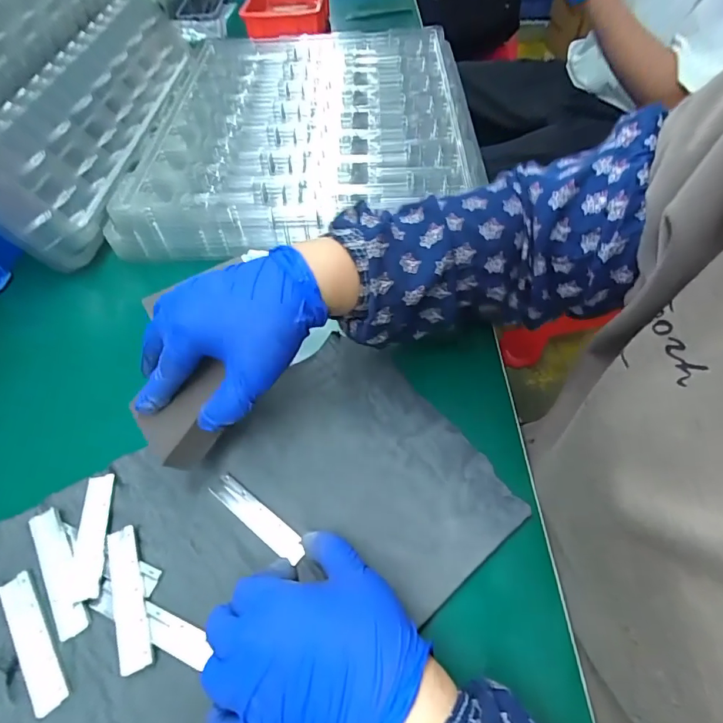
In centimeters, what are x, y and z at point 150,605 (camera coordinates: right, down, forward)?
(-12.9, 14.9, 26.7)

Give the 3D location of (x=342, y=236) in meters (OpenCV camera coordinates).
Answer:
(-0.012, -0.078, 0.273)

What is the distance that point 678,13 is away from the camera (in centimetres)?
66.3

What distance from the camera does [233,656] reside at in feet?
0.70

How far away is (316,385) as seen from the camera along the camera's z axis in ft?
1.18

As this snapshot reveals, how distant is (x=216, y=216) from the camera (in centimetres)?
44.4

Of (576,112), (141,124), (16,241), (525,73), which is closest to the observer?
(16,241)

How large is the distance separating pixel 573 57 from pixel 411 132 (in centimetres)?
62.2

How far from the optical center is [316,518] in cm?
29.7

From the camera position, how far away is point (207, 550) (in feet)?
0.95

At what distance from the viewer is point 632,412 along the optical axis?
0.21 m

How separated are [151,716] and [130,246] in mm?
393

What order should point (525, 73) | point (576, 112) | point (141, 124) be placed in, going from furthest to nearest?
point (525, 73) > point (576, 112) > point (141, 124)

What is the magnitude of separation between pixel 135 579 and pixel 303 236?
12.48 inches

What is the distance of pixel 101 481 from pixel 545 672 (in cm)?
30.9

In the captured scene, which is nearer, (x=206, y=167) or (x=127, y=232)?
(x=127, y=232)

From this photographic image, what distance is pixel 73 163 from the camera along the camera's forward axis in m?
0.48

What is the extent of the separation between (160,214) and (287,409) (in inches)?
9.61

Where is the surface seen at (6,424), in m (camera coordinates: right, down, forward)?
(-0.344, 0.061, 0.426)

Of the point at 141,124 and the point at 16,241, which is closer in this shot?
the point at 16,241

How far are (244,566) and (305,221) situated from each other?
0.31 m

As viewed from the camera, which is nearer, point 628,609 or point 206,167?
point 628,609

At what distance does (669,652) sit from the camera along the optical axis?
0.19 m
